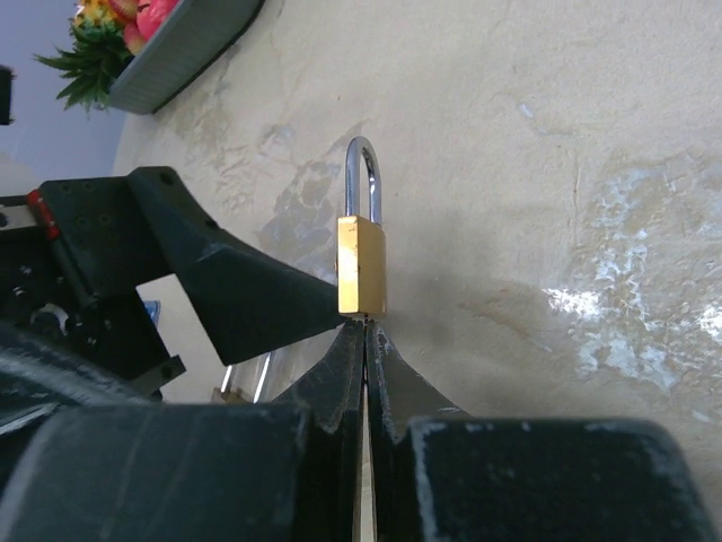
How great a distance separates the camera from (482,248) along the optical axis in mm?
192

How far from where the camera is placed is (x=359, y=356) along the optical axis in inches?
4.35

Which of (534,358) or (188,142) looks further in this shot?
(188,142)

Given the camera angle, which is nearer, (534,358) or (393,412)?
(393,412)

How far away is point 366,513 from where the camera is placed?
0.10 m

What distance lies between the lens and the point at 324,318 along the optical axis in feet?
0.59

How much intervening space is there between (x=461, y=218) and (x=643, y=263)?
7.8cm

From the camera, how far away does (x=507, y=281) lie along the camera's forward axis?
0.18m

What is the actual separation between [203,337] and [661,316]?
314 millimetres

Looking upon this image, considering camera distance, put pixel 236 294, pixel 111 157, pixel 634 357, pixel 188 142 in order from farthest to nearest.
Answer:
pixel 111 157 → pixel 188 142 → pixel 236 294 → pixel 634 357

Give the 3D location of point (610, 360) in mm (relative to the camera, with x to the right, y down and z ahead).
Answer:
(81, 28, 148)

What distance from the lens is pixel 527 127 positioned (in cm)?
18.8

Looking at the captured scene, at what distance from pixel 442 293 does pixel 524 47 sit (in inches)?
4.55

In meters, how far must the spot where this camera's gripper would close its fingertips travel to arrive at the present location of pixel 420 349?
0.06

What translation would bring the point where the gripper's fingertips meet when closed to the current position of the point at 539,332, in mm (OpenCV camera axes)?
(65, 3, 18)

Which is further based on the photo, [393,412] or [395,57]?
[395,57]

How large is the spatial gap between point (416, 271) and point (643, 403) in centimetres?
10.8

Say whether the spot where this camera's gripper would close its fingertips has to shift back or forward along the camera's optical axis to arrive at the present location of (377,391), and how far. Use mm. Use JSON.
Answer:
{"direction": "back", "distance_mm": 62}

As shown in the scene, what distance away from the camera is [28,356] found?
0.330 ft

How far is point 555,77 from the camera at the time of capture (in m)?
0.18

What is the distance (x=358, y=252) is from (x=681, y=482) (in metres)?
0.11

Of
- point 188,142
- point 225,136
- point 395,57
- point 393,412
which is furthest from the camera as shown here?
point 188,142

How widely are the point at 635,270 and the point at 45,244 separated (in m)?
0.22

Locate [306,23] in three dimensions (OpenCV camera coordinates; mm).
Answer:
(-50, -198, 343)

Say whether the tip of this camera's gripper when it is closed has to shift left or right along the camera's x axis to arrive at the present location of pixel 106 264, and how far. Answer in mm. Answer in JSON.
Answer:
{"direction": "left", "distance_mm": 107}

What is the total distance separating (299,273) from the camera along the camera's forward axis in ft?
0.60

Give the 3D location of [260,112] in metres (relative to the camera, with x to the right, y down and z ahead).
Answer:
(-0.091, -0.137, 0.366)
